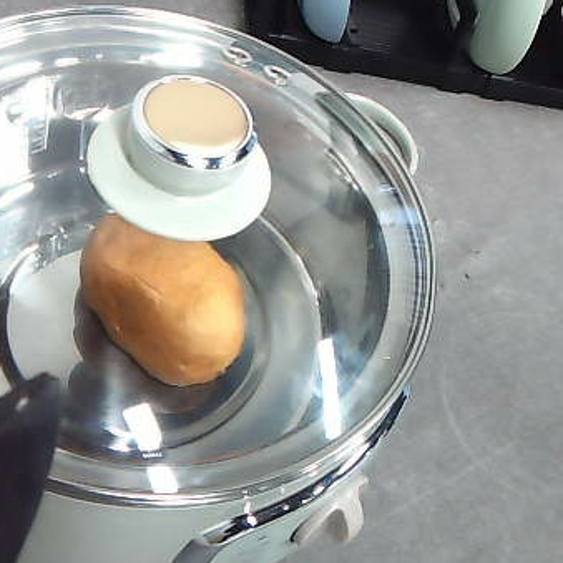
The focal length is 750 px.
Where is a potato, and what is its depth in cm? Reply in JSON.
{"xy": [165, 298], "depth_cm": 33.4}
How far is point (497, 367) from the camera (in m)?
0.502
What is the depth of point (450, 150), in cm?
62.7
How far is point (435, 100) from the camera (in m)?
0.662
